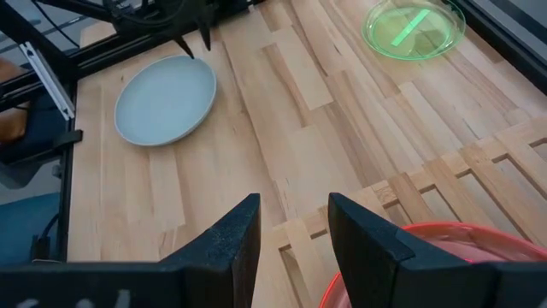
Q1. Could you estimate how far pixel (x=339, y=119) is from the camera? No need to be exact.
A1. 43 cm from the camera.

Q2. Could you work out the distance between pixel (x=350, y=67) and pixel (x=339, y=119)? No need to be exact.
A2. Approximately 11 cm.

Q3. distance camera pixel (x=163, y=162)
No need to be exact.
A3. About 46 cm.

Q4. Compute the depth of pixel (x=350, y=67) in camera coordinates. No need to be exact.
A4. Pixel (x=350, y=67) sits about 47 cm away.

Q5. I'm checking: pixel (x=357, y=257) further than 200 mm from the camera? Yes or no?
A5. No

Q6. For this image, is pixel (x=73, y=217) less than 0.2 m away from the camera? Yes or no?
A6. No

